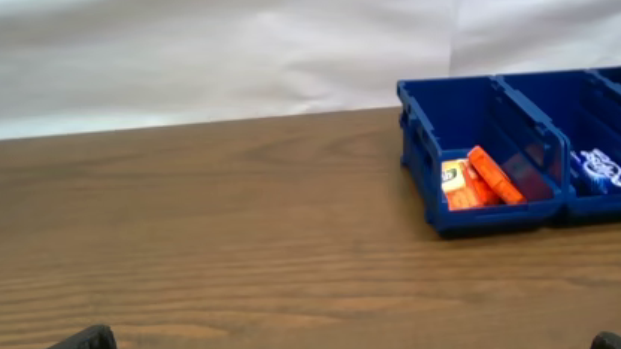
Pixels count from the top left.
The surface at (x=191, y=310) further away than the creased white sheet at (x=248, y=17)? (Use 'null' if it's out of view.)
no
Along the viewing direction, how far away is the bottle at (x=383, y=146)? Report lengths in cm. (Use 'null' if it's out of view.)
null
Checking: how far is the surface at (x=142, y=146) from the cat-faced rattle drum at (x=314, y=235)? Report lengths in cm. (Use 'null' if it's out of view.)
null
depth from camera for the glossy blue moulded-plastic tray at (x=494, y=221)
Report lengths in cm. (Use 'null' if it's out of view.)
around 36.7 cm
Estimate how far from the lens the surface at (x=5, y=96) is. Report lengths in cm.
around 59.8 cm
